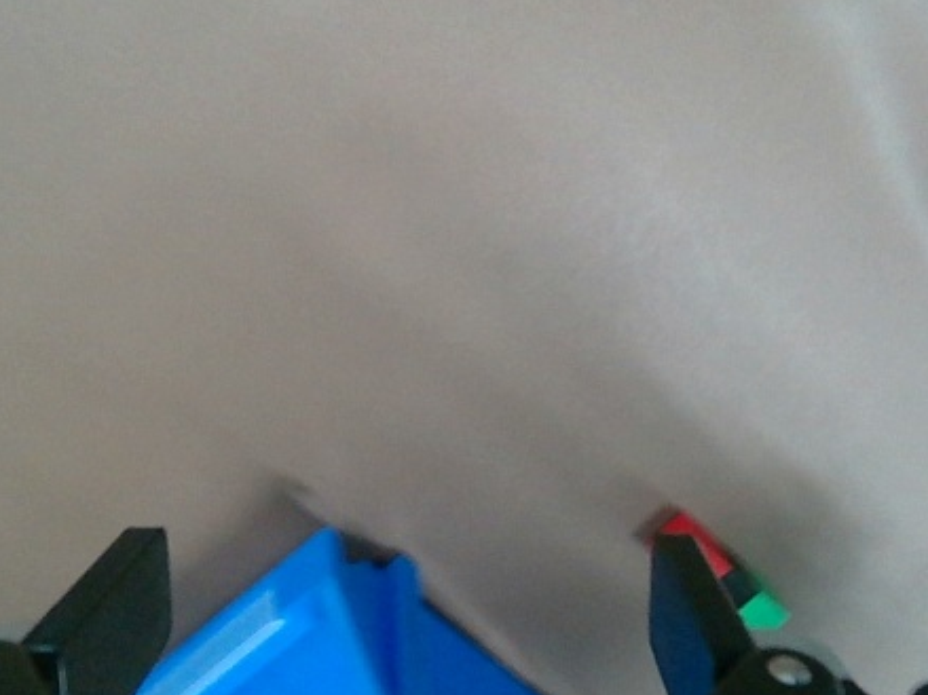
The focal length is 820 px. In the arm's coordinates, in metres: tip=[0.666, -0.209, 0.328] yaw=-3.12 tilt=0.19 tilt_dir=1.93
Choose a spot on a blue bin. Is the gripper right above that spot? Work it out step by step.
Blue bin: at (364, 645)
Going straight down, the gripper lands at: (407, 237)
Gap right in the image: about -0.031 m
Gap up in the image: about -0.200 m
Image right, in the arm's axes = (cos(yaw), sin(yaw)) = (cos(-3.12), sin(-3.12)) = (-1.000, -0.022)
Image up, in the arm's axes = (-sin(yaw), cos(yaw)) = (0.022, -1.000)
Move = gap right * image right + gap up * image up = -0.031 * (-1.000, -0.022) + (-0.200) * (0.022, -1.000) = (0.027, 0.201) m
Goal = tip + move = (0.666, -0.209) + (0.027, 0.201) = (0.693, -0.008) m
Distance to move = sqrt(0.027^2 + 0.201^2) = 0.203 m
Lined up (within 0.02 m)? 0.203 >= 0.02, so no
